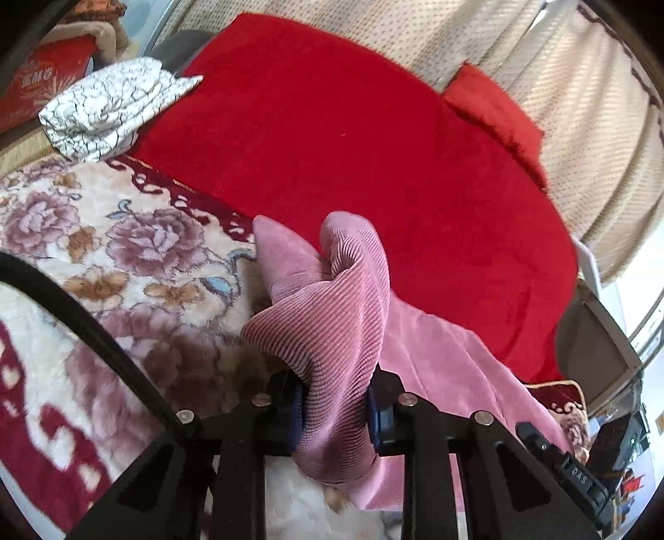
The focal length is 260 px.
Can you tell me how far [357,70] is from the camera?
433mm

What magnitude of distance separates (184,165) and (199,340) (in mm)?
376

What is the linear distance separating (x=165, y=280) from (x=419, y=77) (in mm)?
879

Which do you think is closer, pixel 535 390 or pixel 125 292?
pixel 125 292

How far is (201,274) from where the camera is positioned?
0.805ft

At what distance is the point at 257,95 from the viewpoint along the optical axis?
0.408 m

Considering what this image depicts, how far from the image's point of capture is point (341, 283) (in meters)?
0.101

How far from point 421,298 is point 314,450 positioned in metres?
0.435

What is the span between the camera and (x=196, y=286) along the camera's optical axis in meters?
0.228

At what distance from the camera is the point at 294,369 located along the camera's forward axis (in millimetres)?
91

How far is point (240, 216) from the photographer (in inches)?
15.10

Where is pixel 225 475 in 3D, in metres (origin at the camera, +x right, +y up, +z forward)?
(-0.026, -0.046, 0.045)

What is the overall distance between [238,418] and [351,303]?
58 mm

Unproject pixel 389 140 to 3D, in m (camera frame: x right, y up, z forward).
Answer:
(0.122, 0.302, 0.457)

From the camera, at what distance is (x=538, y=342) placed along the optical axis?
55.0 cm

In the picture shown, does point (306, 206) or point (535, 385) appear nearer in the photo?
point (306, 206)

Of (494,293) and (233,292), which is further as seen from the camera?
(494,293)

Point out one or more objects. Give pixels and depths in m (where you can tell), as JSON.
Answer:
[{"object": "pink corduroy garment", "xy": [332, 315], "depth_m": 0.093}, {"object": "floral blanket", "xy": [124, 249], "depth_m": 0.206}, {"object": "red cover", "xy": [353, 146], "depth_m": 0.446}, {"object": "beige curtain", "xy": [561, 62]}, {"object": "white crackle-patterned cloth", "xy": [108, 107]}, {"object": "red pillow", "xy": [494, 104], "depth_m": 0.507}]
